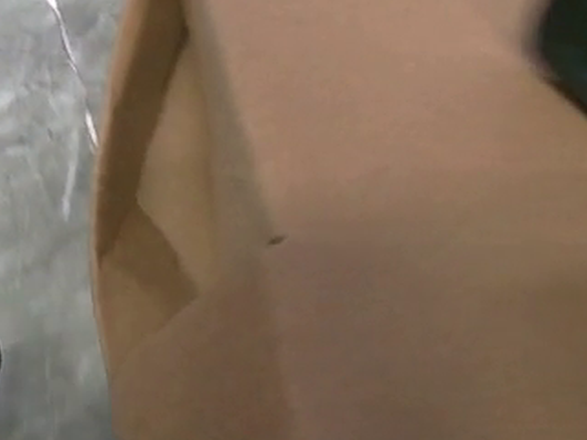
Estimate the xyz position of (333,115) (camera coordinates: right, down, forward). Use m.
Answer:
(0.005, -0.014, 0.096)

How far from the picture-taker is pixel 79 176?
0.608ft

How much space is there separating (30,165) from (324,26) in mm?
103

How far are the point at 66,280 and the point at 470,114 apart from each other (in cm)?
11.6

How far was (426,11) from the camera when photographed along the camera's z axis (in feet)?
0.393

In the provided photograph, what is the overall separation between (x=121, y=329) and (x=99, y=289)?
11 millimetres

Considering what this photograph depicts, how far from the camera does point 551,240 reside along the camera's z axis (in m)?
0.089

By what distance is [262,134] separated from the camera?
0.300 feet

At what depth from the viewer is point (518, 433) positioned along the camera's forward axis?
0.251 feet

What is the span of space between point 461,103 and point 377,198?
0.025m

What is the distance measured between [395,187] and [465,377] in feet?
0.079

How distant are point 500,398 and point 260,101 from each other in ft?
0.154

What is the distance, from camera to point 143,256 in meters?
0.171

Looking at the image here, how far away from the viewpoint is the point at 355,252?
0.082m

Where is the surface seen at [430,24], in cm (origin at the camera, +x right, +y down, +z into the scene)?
(2.1, -3.0, 11.7)

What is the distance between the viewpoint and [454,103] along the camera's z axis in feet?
0.340

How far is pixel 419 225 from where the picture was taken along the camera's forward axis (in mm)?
86

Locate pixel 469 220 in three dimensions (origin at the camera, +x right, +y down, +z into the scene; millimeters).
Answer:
(21, 0, 88)
